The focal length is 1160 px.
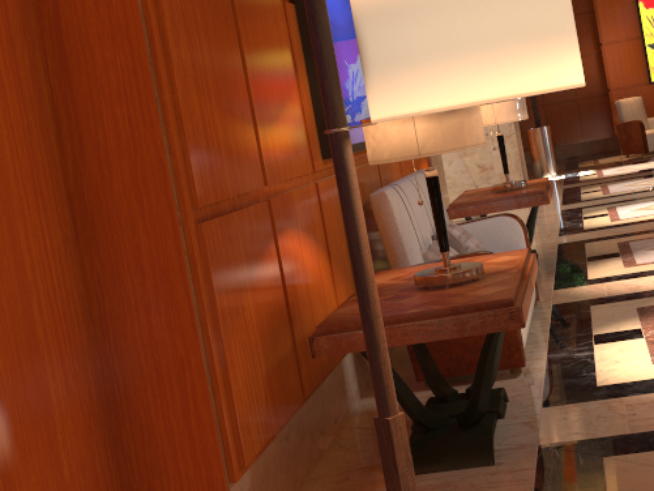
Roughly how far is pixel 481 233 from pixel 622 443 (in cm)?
295

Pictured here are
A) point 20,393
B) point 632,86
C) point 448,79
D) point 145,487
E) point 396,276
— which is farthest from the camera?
point 632,86

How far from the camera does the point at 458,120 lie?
4.12 meters

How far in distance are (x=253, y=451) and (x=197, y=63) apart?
4.05ft

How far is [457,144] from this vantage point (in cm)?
412

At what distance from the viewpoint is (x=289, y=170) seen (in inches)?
182

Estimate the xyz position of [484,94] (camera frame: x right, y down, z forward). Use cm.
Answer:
(20, -19, 143)

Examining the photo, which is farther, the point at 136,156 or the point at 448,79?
the point at 136,156

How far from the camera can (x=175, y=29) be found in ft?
11.6

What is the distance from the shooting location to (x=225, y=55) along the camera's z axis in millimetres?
4001

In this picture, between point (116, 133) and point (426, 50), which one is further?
point (116, 133)

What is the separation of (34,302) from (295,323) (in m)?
1.34

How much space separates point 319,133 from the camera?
521 centimetres

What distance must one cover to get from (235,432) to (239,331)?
1.07 feet

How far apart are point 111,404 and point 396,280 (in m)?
1.53

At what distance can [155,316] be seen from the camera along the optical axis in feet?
11.5

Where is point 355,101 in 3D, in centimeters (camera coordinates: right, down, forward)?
(15, -75, 595)

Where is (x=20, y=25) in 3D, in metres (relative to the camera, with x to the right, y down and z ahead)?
(-0.89, -0.64, 3.37)

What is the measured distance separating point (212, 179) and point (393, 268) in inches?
74.9

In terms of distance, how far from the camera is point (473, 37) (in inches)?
56.2

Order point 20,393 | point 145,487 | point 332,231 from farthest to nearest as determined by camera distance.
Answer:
point 332,231, point 145,487, point 20,393

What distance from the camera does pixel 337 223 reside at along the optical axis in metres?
5.32

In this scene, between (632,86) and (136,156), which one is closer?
(136,156)
